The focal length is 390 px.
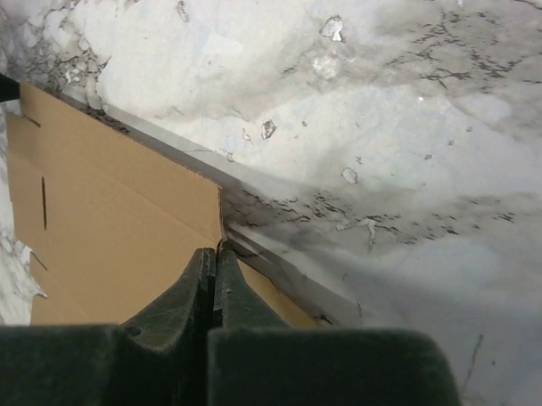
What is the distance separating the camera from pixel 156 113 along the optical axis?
21.0cm

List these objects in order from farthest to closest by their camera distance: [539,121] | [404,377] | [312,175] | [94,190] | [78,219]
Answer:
[78,219] → [94,190] → [312,175] → [539,121] → [404,377]

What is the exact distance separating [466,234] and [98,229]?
222mm

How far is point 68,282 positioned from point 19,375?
1.025ft

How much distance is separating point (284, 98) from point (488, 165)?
0.08 metres

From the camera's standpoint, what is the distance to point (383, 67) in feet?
0.44

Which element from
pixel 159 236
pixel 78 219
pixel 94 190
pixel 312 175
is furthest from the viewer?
pixel 78 219

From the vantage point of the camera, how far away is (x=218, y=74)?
0.585 ft

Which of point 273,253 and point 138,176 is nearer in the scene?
point 273,253

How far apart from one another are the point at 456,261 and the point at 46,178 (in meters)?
0.29

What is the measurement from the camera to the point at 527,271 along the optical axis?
11.7 centimetres

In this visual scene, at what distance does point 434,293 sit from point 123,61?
0.663 ft

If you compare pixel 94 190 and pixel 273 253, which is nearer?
pixel 273 253

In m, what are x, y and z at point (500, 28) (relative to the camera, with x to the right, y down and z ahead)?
(0.063, -0.049, 0.114)

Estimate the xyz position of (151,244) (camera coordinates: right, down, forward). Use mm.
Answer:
(-70, 24, 220)

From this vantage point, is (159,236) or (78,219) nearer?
(159,236)

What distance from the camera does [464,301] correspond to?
0.13 metres

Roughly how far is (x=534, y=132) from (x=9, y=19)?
390 mm

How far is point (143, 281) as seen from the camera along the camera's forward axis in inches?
9.11

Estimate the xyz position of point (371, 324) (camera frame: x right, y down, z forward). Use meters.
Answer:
(0.037, 0.046, 0.148)

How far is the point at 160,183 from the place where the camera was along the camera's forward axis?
204mm

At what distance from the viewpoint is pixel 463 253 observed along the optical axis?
0.13m

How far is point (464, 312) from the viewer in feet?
0.42
